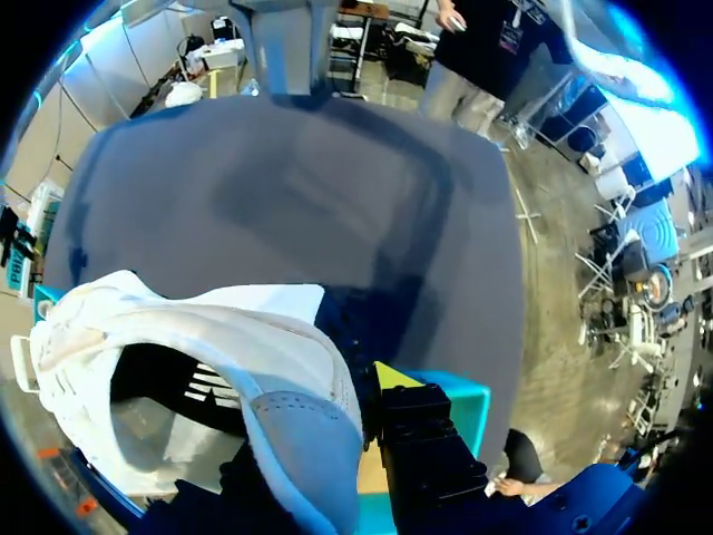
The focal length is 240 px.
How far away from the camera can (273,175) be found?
1.445 ft

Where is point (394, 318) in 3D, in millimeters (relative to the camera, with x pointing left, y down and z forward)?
(-73, 82, 421)

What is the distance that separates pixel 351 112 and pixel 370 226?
33.1 centimetres

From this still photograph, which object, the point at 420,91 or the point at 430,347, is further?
the point at 420,91

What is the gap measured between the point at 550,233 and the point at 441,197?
193.1 cm

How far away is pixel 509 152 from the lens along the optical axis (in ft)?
5.473

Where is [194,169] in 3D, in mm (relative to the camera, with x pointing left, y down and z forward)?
(374, -240, 417)

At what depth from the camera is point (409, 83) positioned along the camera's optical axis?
5.277 ft

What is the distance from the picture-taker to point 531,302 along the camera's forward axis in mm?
1394

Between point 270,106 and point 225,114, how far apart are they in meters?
0.127

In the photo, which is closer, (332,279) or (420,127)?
(332,279)

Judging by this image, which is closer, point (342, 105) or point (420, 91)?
point (342, 105)

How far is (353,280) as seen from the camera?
42.4 cm

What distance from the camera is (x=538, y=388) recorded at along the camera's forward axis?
128.4 centimetres

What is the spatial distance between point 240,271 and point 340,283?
18.7cm

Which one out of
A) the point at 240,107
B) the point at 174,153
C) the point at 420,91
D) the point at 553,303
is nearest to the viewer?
the point at 174,153

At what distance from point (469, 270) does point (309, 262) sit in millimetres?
332

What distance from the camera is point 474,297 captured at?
1.488 ft

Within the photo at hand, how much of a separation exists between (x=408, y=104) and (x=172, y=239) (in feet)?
6.267

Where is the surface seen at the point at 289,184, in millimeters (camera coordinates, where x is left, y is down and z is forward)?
(133, -180, 442)

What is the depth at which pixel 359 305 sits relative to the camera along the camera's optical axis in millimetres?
416

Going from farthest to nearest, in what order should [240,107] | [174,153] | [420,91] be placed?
[420,91]
[240,107]
[174,153]

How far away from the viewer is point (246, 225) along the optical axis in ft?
1.357
